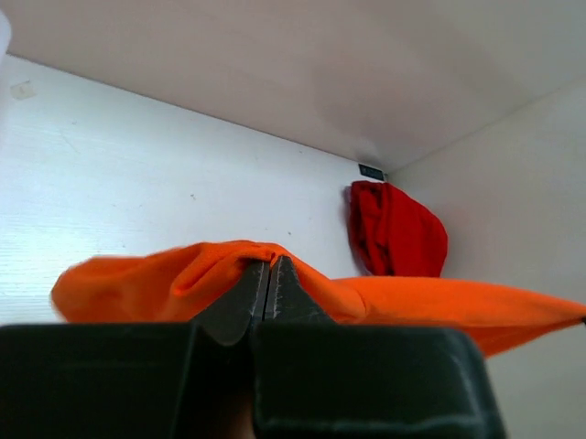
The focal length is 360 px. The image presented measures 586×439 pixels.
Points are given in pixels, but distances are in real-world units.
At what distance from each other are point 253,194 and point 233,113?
15.8cm

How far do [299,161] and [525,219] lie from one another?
19.66 inches

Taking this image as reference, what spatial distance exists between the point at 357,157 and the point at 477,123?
28.3 cm

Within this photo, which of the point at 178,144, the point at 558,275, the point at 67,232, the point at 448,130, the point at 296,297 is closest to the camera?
the point at 296,297

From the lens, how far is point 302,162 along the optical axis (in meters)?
0.795

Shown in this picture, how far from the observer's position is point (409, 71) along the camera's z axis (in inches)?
24.75

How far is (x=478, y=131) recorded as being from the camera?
0.852 metres

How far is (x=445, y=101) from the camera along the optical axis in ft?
2.390

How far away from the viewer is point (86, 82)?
52.8cm

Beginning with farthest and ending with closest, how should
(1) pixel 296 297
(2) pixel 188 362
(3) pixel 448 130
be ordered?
(3) pixel 448 130, (1) pixel 296 297, (2) pixel 188 362

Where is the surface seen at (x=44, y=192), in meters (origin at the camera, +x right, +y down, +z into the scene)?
(-0.305, -0.038, 0.449)

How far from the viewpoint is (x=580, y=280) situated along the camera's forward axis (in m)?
0.681

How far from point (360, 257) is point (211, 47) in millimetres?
526

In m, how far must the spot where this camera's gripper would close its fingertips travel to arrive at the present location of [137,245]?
0.410

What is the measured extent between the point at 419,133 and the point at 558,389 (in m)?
0.594

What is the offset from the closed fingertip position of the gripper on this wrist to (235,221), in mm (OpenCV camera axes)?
(-82, -19, 478)

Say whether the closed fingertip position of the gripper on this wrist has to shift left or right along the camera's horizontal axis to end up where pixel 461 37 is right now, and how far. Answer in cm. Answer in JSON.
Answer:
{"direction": "right", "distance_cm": 28.2}

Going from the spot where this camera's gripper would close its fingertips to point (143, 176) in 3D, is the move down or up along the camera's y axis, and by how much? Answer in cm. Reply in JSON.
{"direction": "up", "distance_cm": 8.6}

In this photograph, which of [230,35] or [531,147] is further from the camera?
[531,147]

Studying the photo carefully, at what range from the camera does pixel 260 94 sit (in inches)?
25.23

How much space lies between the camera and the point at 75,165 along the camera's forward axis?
1.585ft

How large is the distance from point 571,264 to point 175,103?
31.82 inches

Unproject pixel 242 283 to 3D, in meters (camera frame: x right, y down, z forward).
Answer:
(-0.013, 0.018, 0.109)

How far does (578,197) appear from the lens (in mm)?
694

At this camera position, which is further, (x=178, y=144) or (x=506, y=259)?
(x=506, y=259)

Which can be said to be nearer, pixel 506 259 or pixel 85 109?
pixel 85 109

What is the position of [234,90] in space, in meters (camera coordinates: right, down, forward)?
(-0.088, -0.230, 0.620)
